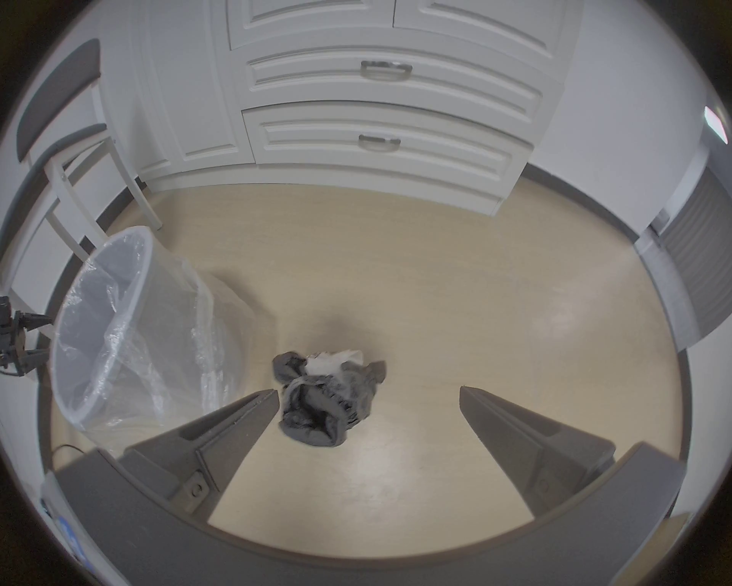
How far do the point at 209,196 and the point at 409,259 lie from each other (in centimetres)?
76.0

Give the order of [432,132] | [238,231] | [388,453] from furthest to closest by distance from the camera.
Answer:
[238,231]
[432,132]
[388,453]

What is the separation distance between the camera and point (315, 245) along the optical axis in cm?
45.1

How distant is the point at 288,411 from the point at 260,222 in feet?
1.679

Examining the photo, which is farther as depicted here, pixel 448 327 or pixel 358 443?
pixel 448 327

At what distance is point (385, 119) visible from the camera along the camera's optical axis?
38.2 cm

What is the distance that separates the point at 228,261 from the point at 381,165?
1.568ft

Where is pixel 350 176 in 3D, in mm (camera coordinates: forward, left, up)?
(552, 48, 359)

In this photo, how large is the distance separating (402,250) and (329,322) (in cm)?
23.9

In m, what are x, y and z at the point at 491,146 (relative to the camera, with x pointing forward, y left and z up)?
(0.373, -0.315, 0.371)

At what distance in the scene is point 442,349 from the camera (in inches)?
13.25

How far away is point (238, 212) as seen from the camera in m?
0.519

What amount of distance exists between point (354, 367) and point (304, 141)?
1.934 ft

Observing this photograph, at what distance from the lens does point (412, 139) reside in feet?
1.362

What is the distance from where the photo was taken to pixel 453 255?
0.458 meters

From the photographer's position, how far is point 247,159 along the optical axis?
51.2 cm

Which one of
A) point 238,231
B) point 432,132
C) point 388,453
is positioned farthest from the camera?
point 238,231

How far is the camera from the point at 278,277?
1.316 ft

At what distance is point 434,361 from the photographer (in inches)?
12.79

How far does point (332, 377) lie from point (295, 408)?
56mm

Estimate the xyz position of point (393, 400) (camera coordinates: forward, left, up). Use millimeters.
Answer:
(290, -44, -170)

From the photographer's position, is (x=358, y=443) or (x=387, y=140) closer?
(x=358, y=443)

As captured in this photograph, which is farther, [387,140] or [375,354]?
[387,140]
